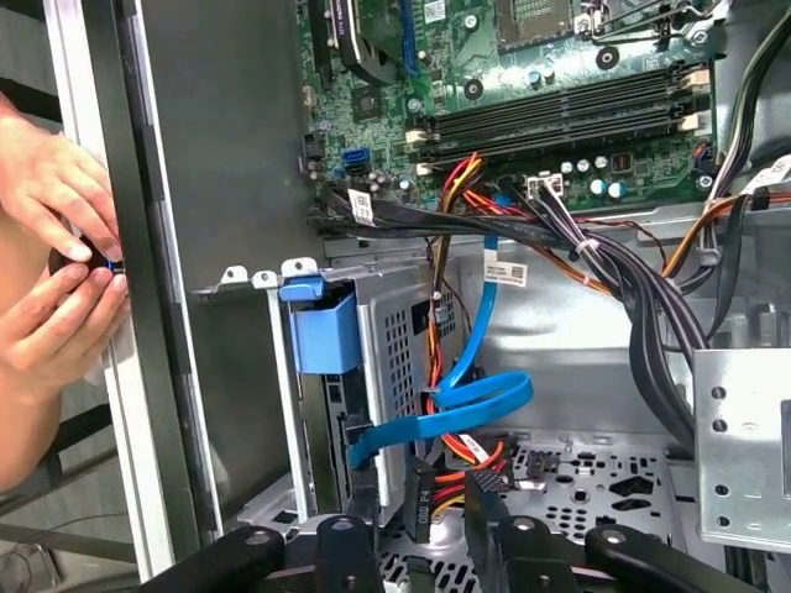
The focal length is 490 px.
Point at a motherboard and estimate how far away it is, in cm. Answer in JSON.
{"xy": [586, 93], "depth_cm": 26.5}
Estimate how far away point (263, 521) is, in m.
0.231
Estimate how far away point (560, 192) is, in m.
0.260
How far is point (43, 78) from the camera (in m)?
1.702
